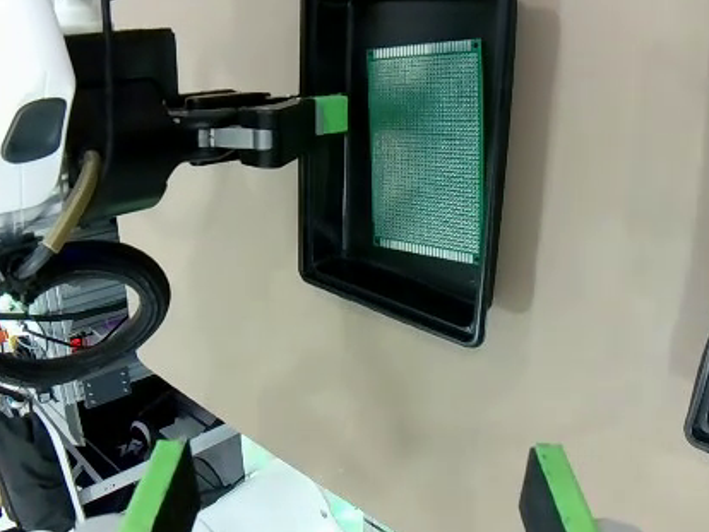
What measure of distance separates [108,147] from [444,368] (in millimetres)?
229

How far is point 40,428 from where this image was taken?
158.9cm

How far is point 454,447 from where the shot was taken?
0.37 m

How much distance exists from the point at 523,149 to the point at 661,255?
0.284 ft

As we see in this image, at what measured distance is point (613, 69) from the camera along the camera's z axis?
0.25m

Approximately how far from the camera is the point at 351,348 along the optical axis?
419 mm

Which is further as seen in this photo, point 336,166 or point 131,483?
point 131,483

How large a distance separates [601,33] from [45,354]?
1656 mm

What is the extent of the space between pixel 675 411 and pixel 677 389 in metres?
0.01

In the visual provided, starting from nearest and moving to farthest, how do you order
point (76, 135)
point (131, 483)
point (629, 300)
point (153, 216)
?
point (76, 135)
point (629, 300)
point (153, 216)
point (131, 483)

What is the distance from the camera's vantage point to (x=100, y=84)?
23.3cm

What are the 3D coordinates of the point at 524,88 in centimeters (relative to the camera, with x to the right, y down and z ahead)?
(8.4, -8.8, 28.6)

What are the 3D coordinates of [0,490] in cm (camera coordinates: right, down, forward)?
(-107.9, 67.6, 156.4)

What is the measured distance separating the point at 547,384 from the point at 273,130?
0.631 feet

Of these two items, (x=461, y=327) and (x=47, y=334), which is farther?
(x=47, y=334)

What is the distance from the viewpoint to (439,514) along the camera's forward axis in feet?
1.30

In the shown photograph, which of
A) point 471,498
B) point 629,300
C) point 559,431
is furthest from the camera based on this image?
point 471,498

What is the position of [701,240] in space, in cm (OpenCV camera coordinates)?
(15.2, -1.2, 24.0)

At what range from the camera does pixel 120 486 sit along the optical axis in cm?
178.3

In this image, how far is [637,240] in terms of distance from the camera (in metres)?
0.26

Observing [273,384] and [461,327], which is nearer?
[461,327]

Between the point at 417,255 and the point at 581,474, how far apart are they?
0.518 ft

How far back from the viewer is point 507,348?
1.077ft
